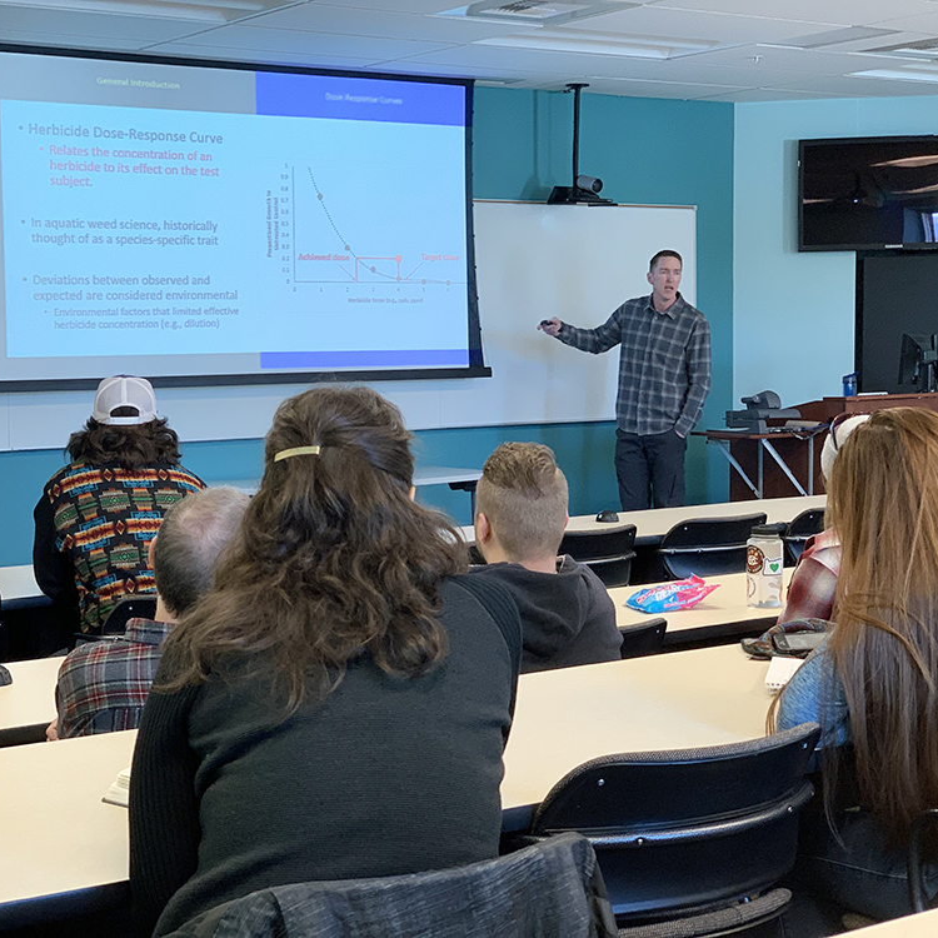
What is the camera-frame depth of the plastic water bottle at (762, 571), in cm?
347.3
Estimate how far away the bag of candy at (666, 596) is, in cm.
352.0
